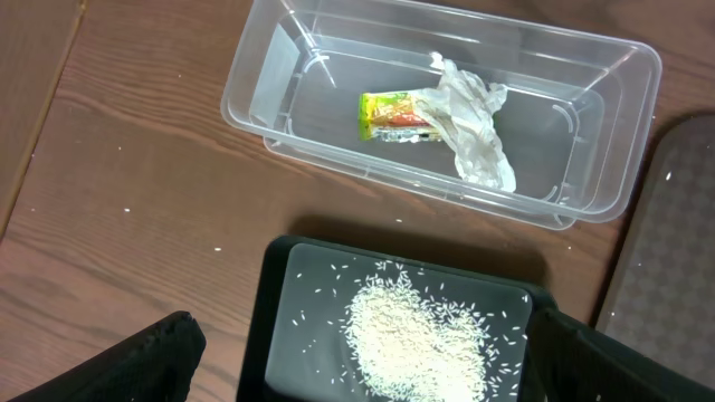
Prompt: In the actual world, the spot at (634, 194) is how far from the spot at (135, 127)? Roughly is fine. Use a full sentence.
Response: The actual distance between the spot at (634, 194) and the spot at (135, 127) is close to 0.56 m.

Prompt: From the camera's point of view, is the spot at (663, 327) or the spot at (135, 127) farther away? Use a full sentence.
Response: Seen from the camera, of the spot at (135, 127) and the spot at (663, 327) the further one is the spot at (135, 127).

Prompt: Roughly how far is the spot at (484, 236) from the spot at (663, 327) in the actual scene? Roughly is fine. Use a full sentence.
Response: The spot at (484, 236) and the spot at (663, 327) sit about 0.17 m from each other.

Prompt: Distance of the spot at (607, 279) relative to the spot at (215, 262)? Roughly is fine. Use a full sentence.
Response: distance from the spot at (215, 262) to the spot at (607, 279) is roughly 0.40 m

Prompt: Between the spot at (634, 194) and the spot at (655, 79), which is further from where the shot was taken? Use a full sentence.
Response: Between the spot at (655, 79) and the spot at (634, 194), the one lying at greater depth is the spot at (634, 194).

Prompt: How far is the spot at (607, 279) from me, looking through this camera? Roughly is fine. Use a full sentence.
Response: Along the camera's viewing axis, the spot at (607, 279) is 0.33 m out.

Prompt: How far from the camera would you say the spot at (215, 262) is? Roughly is fine. Use a full sentence.
Response: The camera is separated from the spot at (215, 262) by 0.41 m.

